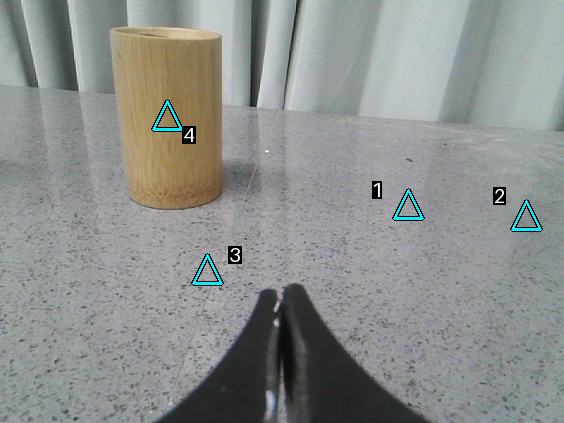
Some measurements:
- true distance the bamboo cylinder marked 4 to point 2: 12.2 inches
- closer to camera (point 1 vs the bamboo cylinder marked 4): the bamboo cylinder marked 4
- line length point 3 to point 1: 7.9 inches
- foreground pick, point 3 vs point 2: point 3
